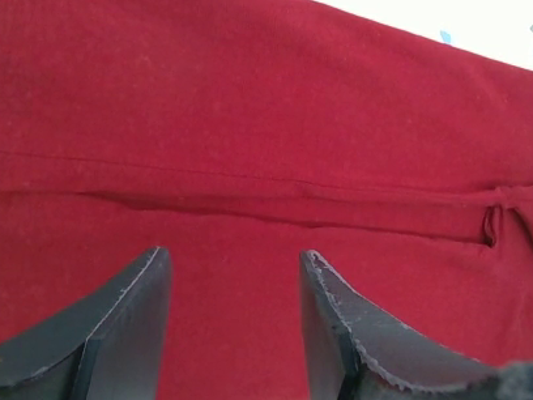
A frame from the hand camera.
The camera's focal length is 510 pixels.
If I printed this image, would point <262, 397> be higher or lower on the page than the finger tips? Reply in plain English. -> Point <262, 397> is lower in the image.
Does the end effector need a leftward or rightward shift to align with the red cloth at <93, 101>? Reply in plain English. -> Aligning the TCP with the red cloth at <93, 101> requires a shift to the left.
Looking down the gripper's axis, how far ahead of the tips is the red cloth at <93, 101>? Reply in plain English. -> Depth-wise, along the approach, the red cloth at <93, 101> lies in front of the fingers by 115 mm.
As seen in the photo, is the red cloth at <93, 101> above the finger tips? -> Yes.
